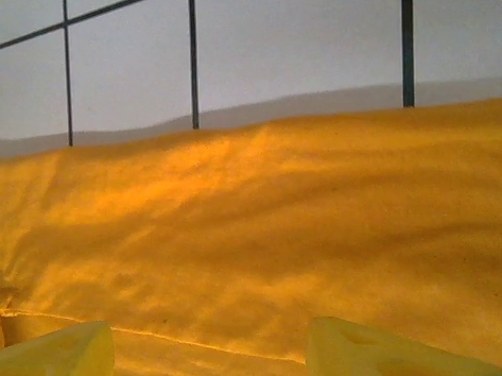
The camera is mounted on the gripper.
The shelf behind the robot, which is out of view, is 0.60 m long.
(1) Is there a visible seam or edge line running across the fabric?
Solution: Yes, a thin line runs across the lower part of it.
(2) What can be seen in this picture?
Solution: An orange fabric, a pale surface with dark lines, and two yellow gripper fingers.
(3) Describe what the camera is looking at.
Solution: A wrinkled orange fabric fills most of the view, with light falling on parts of it. Behind it is a pale surface crossed by dark straight lines, and two yellow gripper fingers show at the bottom edge.
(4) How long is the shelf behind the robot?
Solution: The shelf behind the robot is 0.60 m long.
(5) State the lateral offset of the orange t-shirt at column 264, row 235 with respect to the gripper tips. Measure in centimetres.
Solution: right by 2.7
